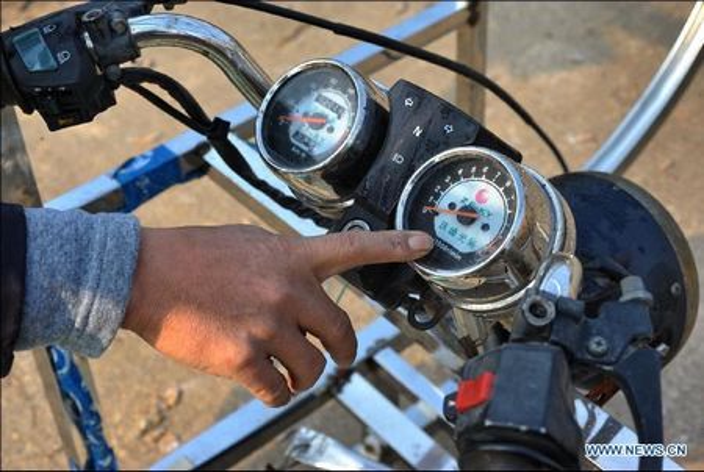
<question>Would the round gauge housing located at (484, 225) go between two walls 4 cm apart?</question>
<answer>Nope.</answer>
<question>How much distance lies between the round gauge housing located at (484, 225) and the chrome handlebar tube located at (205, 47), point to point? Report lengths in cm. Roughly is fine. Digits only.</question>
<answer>24</answer>
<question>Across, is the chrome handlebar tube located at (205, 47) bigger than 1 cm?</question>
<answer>Yep.</answer>
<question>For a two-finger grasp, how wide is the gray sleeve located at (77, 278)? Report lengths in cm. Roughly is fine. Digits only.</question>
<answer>8</answer>
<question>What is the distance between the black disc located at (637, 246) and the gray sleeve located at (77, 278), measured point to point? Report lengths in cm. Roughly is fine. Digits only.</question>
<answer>37</answer>
